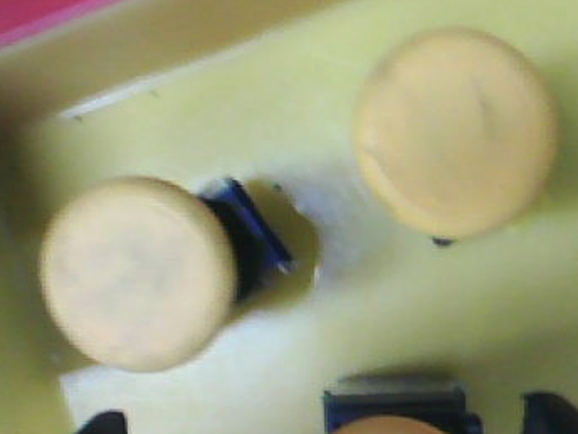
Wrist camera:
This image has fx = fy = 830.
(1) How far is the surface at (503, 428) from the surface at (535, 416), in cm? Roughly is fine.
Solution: That's roughly 13 centimetres.
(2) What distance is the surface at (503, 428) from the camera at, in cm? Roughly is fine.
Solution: The surface at (503, 428) sits about 23 centimetres away.
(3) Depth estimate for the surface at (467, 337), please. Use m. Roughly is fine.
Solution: Its depth is about 0.23 metres.
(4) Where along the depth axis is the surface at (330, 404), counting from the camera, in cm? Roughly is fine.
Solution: About 20 centimetres from the camera.
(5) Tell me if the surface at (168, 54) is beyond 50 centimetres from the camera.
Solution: no
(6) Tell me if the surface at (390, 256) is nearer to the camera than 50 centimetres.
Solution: yes
